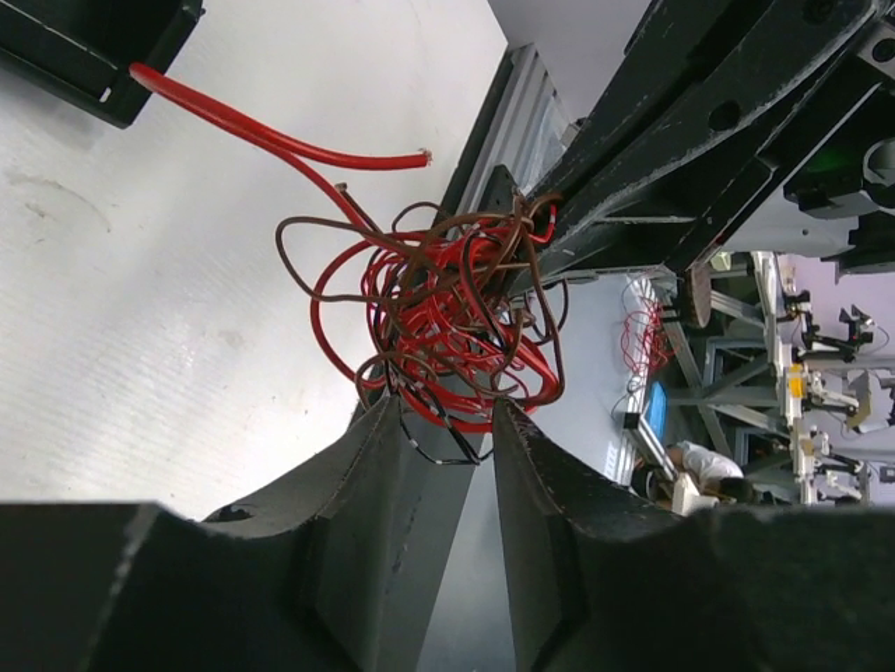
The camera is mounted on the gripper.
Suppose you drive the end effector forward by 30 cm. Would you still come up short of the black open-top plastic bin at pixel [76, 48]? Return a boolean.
false
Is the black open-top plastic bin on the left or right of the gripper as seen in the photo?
left
